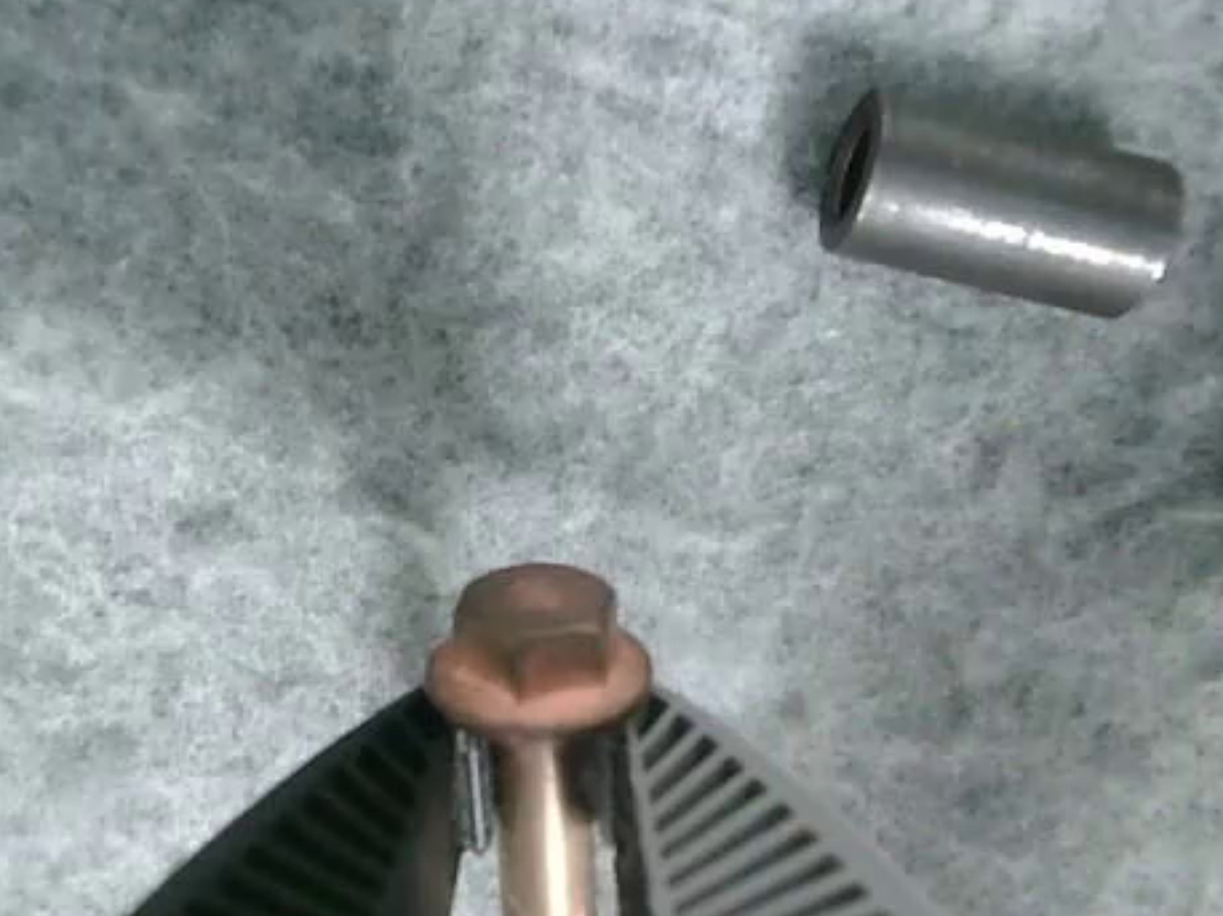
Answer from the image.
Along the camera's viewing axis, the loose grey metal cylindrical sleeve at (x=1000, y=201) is 126 millimetres out.
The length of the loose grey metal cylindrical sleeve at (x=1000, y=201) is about 37 millimetres.
